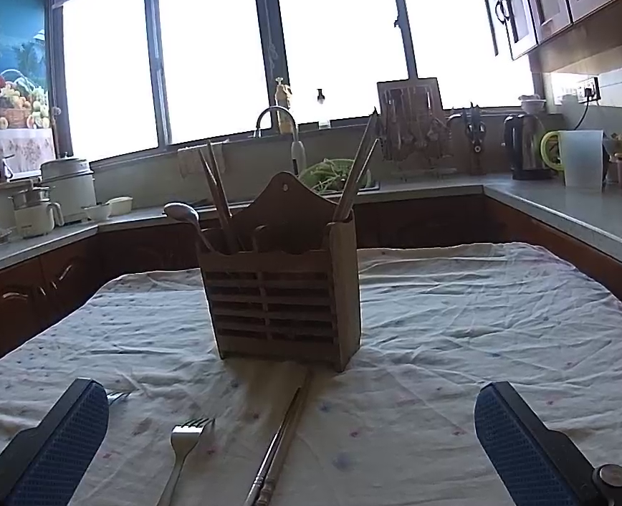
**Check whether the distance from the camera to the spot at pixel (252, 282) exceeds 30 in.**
no

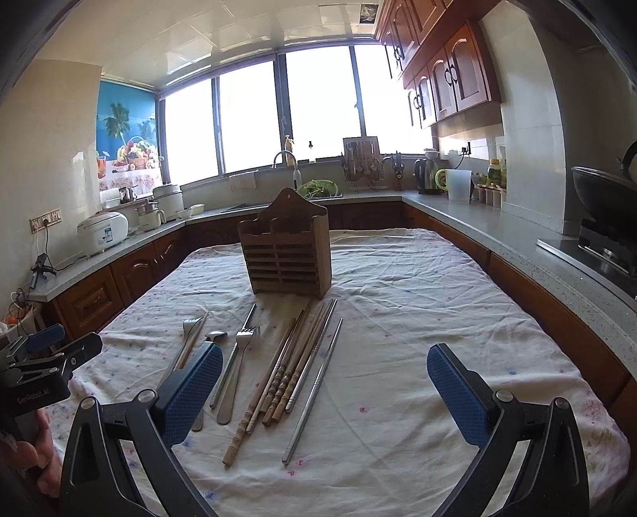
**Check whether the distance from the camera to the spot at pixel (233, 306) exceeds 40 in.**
no

